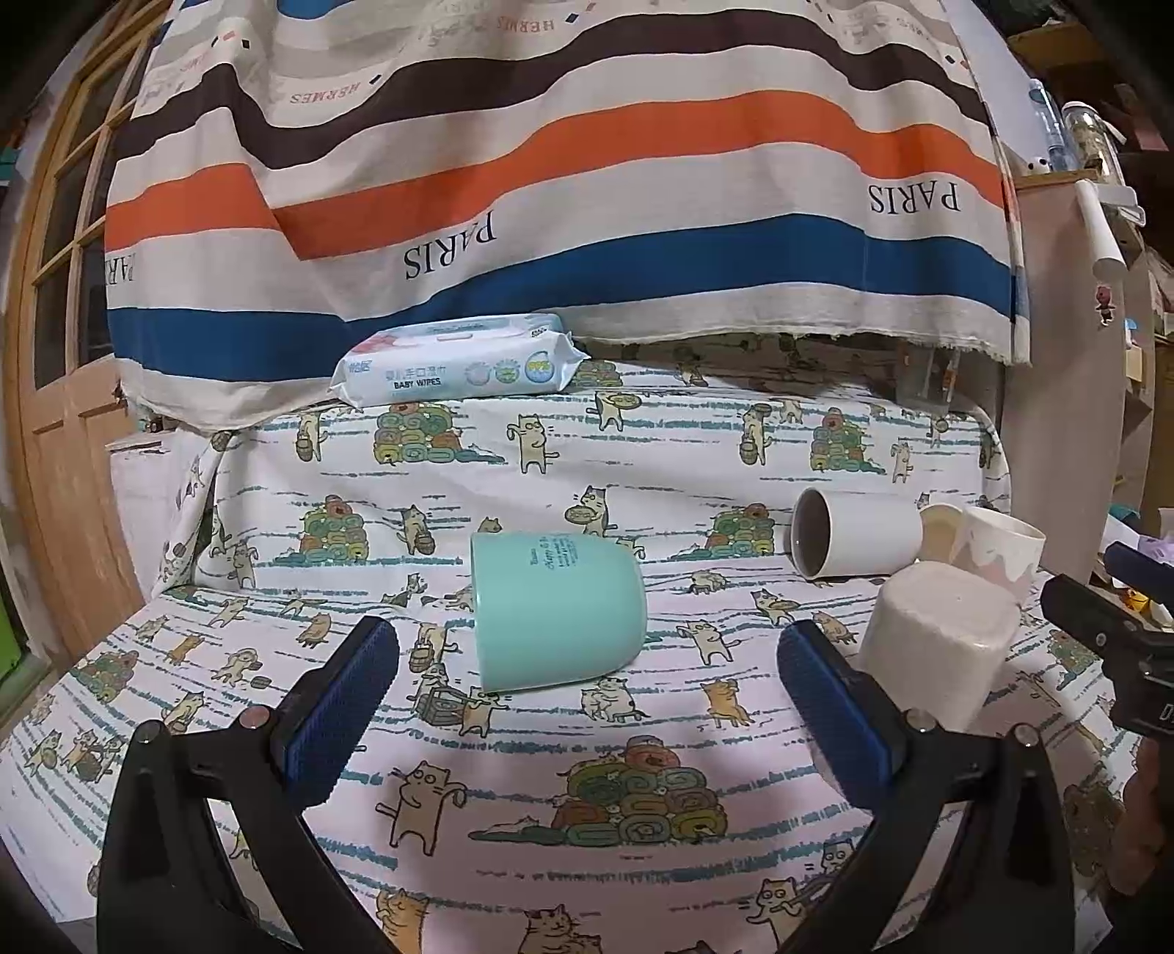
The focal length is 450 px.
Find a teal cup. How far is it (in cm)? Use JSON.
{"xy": [560, 610], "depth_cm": 21.6}
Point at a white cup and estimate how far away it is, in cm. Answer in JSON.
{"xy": [841, 534], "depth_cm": 32.7}
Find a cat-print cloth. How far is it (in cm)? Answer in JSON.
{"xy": [654, 806], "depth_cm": 16.5}
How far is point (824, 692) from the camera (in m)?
0.075
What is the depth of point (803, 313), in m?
0.337
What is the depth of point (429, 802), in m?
0.162
